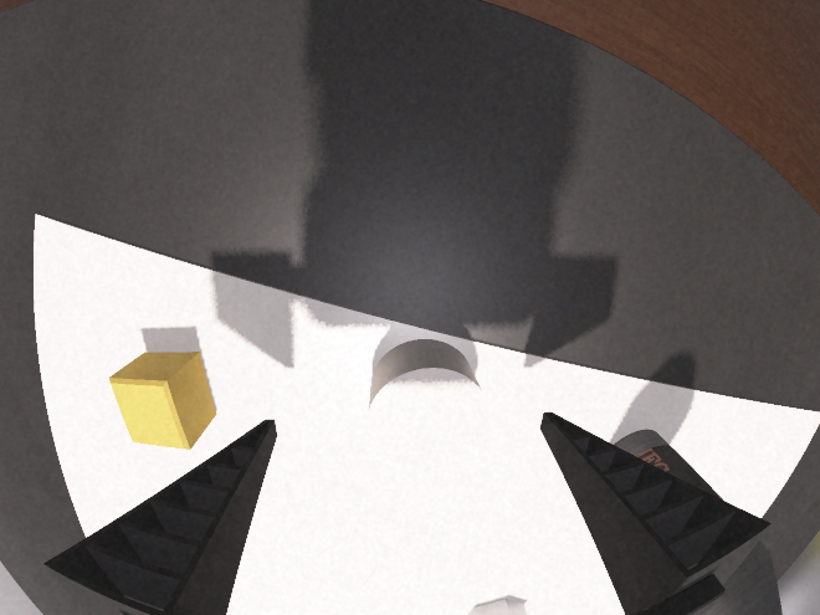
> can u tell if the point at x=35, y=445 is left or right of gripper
left
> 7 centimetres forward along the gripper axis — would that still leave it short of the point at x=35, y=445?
No
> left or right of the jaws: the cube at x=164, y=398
left
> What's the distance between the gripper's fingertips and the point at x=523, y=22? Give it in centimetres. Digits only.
15
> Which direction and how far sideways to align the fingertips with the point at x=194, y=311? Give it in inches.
left 3
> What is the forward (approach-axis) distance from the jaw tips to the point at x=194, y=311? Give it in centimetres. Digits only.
3
